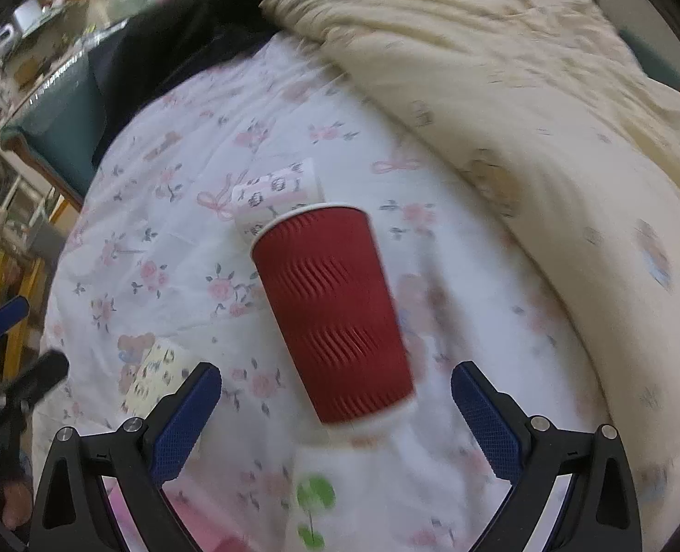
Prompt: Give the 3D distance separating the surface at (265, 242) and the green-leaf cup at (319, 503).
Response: 0.15 m

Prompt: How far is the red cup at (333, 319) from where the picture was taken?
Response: 0.15 m

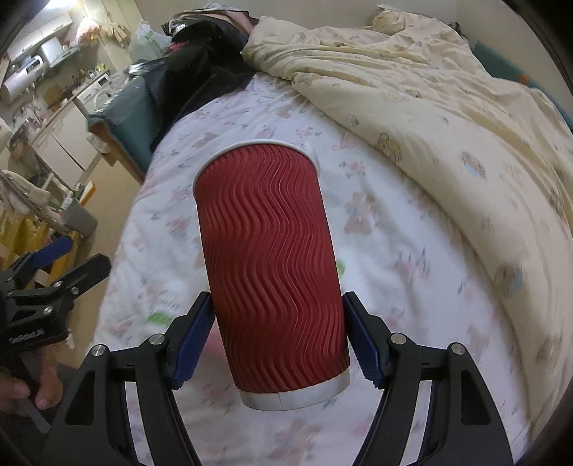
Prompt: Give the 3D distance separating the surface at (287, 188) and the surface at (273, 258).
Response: 0.03 m

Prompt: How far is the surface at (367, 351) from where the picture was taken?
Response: 0.08 m

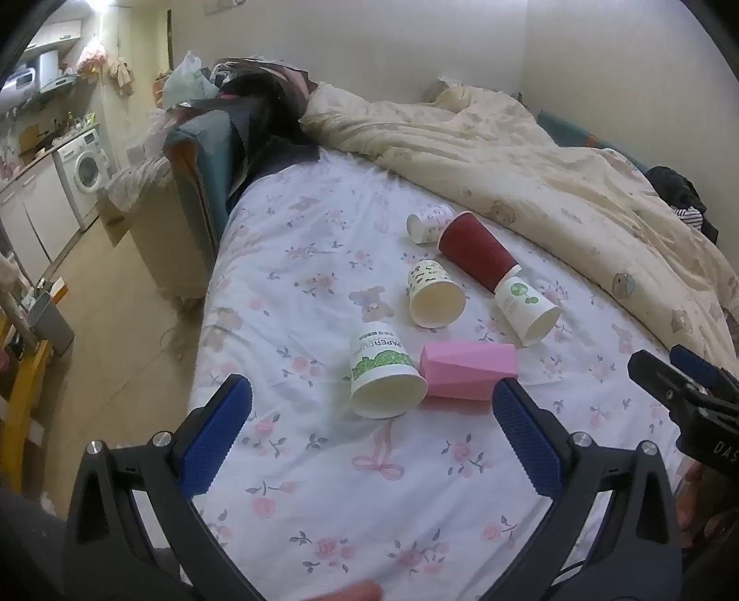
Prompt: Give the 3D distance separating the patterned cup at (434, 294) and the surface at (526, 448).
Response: 0.25 m

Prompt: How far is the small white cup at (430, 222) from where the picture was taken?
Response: 0.45 m

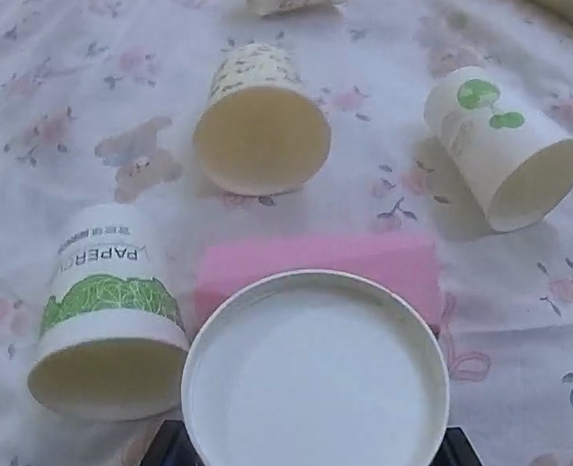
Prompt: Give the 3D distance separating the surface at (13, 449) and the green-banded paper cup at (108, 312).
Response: 0.11 m

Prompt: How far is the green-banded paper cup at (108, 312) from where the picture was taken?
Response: 0.17 m

